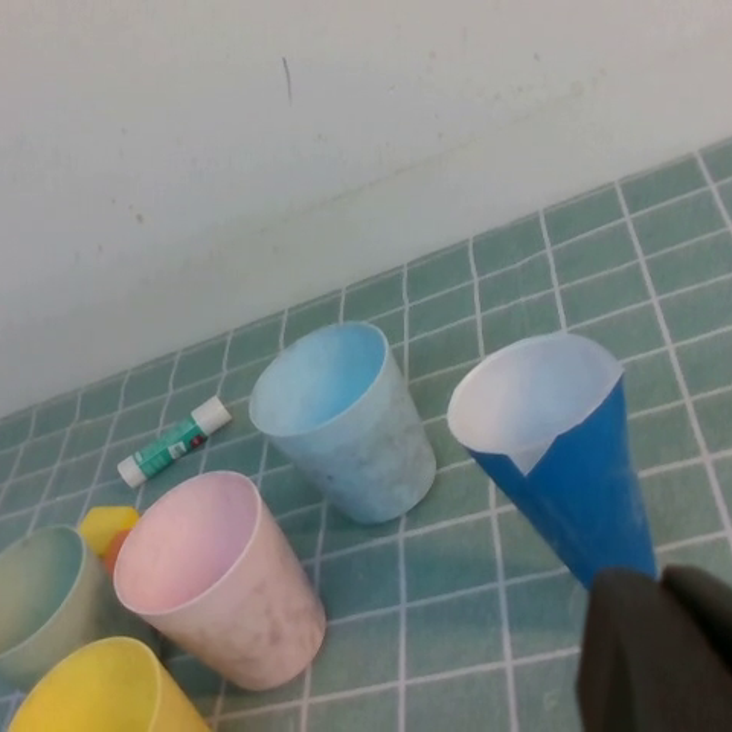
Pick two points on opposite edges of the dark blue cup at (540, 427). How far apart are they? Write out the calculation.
Real size ≈ 8.9 cm
Opposite edges: (525, 339), (563, 562)
Apparent size = sqrt((563 - 525)^2 + (562 - 339)^2) = 226 px
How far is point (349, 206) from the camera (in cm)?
64.6
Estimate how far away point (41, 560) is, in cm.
49.4
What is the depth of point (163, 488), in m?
0.628
